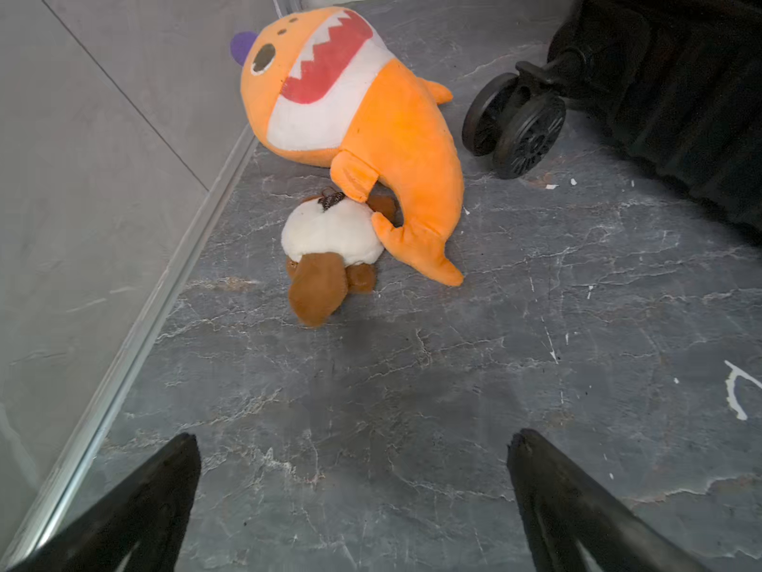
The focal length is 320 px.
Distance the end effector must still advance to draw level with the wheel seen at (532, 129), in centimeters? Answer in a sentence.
The remaining forward travel before the fingers are even with the wheel seen at (532, 129) is 15.6cm.

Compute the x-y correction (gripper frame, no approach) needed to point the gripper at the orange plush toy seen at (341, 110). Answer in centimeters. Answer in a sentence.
Aligning the claw with the orange plush toy seen at (341, 110) in gripper coordinates takes 0.9cm left and 8.4cm up.

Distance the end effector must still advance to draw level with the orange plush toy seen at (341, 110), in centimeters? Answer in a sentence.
The remaining forward travel before the fingers are even with the orange plush toy seen at (341, 110) is 17.5cm.

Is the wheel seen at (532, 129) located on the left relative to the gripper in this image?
Nope.

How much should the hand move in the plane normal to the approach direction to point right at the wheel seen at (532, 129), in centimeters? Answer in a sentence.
The alignment correction needed for the wheel seen at (532, 129) in the gripper's own frame is 11.1cm right and 7.4cm up.

